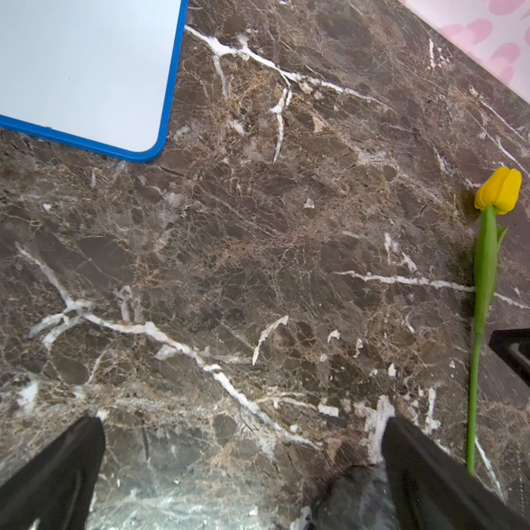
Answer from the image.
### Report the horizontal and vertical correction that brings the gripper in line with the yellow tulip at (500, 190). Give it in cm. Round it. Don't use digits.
Right by twenty-six centimetres, up by two centimetres

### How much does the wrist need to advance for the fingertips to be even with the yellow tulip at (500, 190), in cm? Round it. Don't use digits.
Twenty-three centimetres

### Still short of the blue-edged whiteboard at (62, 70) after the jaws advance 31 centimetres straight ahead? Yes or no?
No

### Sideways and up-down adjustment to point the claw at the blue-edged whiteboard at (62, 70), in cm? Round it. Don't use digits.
Left by twelve centimetres, up by eleven centimetres

